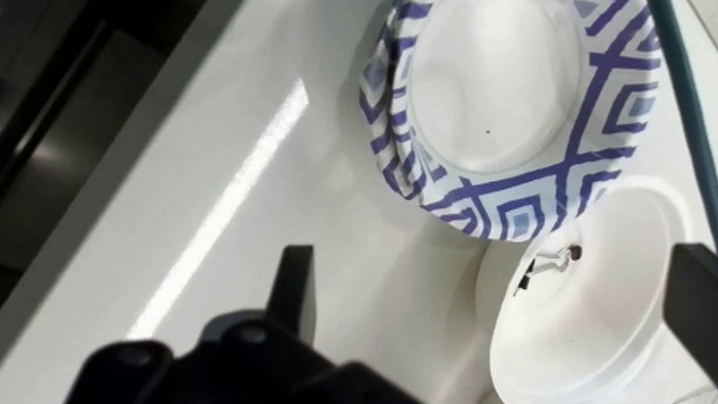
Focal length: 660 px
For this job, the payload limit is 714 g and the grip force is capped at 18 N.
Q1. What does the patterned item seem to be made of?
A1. Coated paper

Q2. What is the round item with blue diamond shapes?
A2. Bowl

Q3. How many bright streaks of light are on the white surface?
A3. There is one bright streak of light.

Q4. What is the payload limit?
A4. The payload limit is 714 g.

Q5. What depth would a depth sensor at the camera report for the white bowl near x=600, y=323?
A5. 43.2 cm

